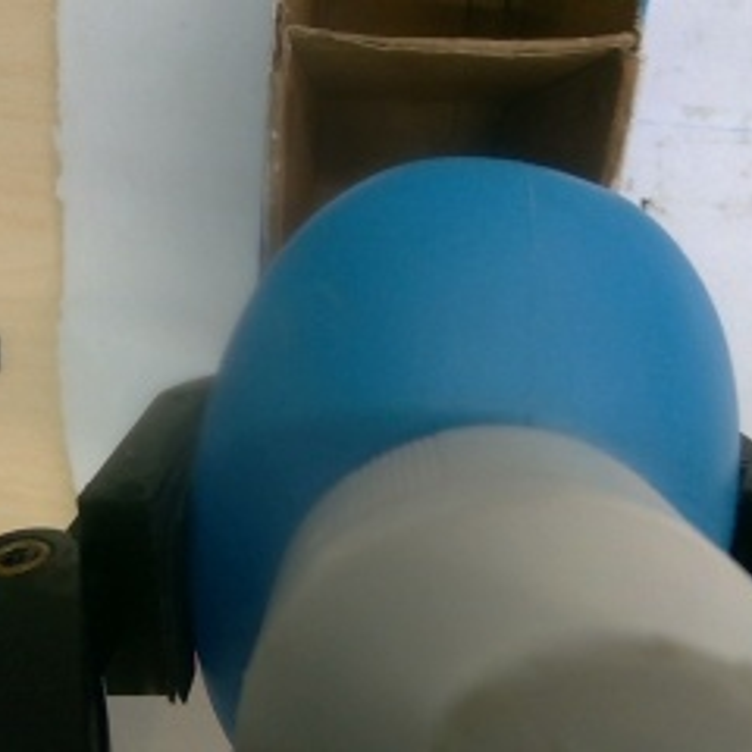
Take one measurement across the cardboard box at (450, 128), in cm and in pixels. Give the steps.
True size ≈ 9.8 cm
Edge pixels: (271, 128), (625, 128)
Size in the image = 625 - 271 = 354 px
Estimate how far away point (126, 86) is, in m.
0.347
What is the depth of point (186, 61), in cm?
34.3
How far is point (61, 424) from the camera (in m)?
0.404
